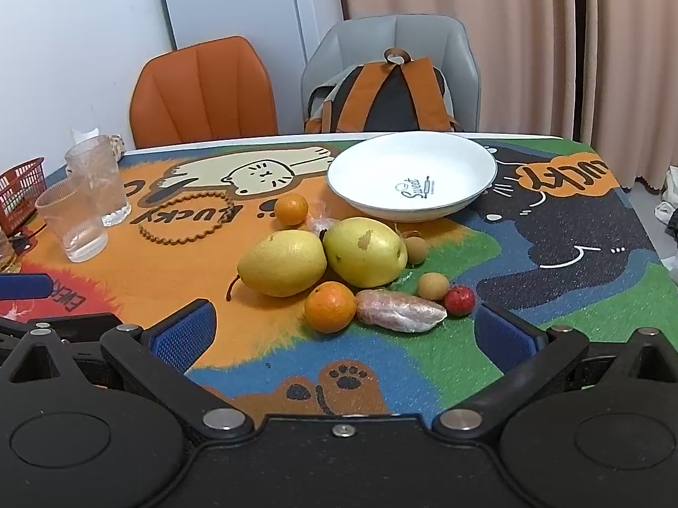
Question: Confirm or deny: the small orange located at [330, 306] is wider than 2.9 cm. Answer yes or no.
Answer: Yes

Question: How far off is the pink fruit located at [459, 302] from whoever took this picture?
Answer: 32.1 cm

Question: How much is the distance from the small orange located at [330, 306] to the pink fruit located at [459, 302]?
Answer: 10.8 cm

Question: Could you tell me how far apart the backpack located at [375, 97] and the white bowl located at [405, 177] really are?
Answer: 44.8 cm

